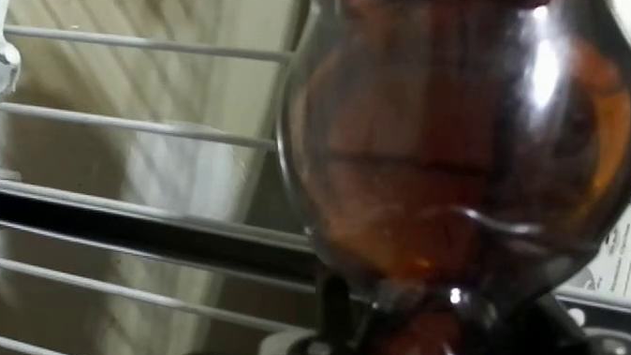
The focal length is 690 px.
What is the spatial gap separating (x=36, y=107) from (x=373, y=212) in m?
0.318

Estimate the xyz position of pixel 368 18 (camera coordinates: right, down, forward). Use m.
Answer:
(0.010, -0.031, 0.139)

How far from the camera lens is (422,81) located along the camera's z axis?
0.440ft

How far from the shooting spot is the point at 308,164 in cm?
14.4

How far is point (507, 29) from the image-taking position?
0.132 m

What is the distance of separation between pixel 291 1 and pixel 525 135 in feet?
1.878

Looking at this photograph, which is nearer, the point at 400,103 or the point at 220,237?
the point at 400,103

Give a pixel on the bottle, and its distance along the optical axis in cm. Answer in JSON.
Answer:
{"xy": [470, 122], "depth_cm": 13.2}

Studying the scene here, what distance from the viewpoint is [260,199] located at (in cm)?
61.6

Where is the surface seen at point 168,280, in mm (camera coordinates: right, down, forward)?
(-119, 84, 552)

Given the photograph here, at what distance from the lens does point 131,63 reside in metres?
0.478

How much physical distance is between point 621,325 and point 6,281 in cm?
34.4

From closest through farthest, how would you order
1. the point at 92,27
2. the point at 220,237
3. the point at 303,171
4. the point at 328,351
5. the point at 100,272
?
the point at 328,351 → the point at 303,171 → the point at 220,237 → the point at 92,27 → the point at 100,272

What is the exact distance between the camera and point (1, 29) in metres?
0.228

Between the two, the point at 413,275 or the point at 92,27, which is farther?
the point at 92,27

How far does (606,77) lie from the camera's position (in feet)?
0.442

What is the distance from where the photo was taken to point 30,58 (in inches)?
15.55

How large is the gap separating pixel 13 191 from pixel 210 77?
35.4 cm
